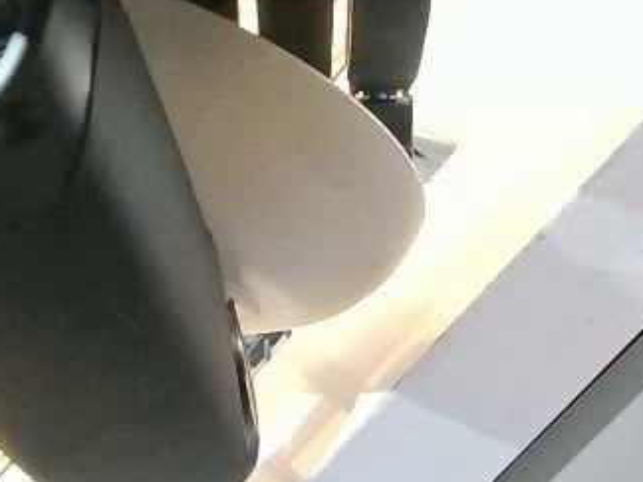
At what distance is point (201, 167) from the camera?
9.4cm

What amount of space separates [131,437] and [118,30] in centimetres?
5.2

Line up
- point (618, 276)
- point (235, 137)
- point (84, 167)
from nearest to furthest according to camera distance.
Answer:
point (84, 167)
point (235, 137)
point (618, 276)

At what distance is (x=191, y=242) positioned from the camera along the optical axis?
76 millimetres

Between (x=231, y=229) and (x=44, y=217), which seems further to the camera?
(x=231, y=229)

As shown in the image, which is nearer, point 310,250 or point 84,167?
point 84,167

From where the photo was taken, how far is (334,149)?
0.102m

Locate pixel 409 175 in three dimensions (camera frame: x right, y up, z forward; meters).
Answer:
(0.016, 0.012, 0.112)

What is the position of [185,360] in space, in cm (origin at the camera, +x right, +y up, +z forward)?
(-1.8, -1.5, 7.7)

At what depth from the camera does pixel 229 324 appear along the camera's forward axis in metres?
0.092

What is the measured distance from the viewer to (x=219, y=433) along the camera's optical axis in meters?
0.087

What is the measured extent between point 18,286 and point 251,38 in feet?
0.171

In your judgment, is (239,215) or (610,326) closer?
(239,215)

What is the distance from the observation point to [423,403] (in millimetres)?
172

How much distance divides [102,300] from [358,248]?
2.29 inches

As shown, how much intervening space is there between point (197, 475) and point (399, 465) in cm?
9.6

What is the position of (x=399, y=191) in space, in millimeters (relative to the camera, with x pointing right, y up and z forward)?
(14, 9, 113)

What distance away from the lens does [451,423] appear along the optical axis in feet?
0.559

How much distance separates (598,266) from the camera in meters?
0.170

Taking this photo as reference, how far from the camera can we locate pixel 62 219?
5.7 centimetres

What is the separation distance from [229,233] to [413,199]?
0.037 meters

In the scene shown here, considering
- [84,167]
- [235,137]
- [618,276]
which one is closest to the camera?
[84,167]
